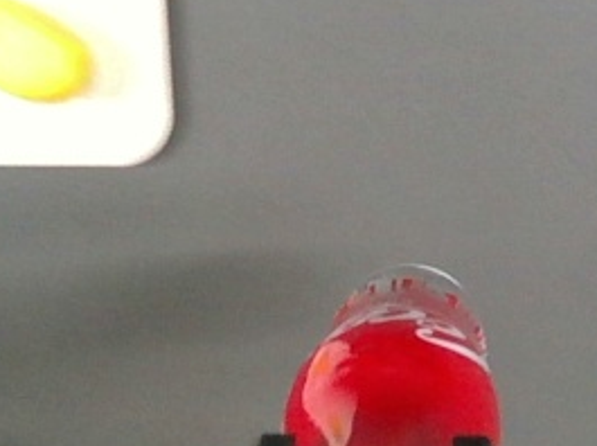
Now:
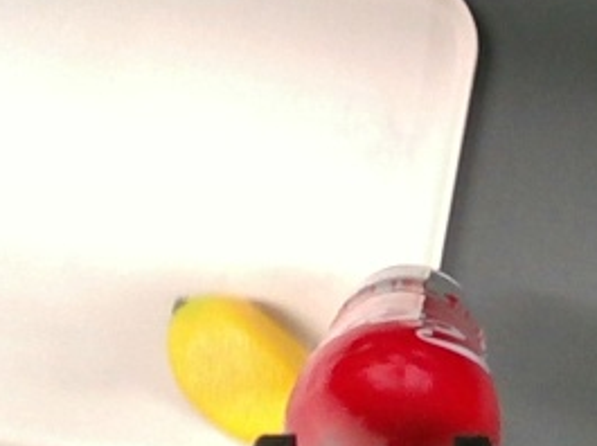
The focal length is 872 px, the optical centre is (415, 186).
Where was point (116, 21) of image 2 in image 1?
out of view
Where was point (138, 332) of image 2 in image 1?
out of view
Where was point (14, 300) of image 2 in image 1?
out of view
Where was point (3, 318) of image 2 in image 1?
out of view
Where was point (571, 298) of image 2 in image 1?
out of view
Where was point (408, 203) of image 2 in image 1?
out of view
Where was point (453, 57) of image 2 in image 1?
out of view
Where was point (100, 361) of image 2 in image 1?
out of view
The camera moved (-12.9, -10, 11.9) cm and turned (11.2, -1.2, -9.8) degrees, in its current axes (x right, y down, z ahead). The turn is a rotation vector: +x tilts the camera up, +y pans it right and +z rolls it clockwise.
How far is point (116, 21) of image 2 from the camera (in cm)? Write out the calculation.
Same point in image 1: out of view, so can't triangulate
Depth ~ 40.7 cm
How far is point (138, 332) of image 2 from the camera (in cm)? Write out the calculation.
Same point in image 1: out of view, so can't triangulate
Depth ~ 41.1 cm
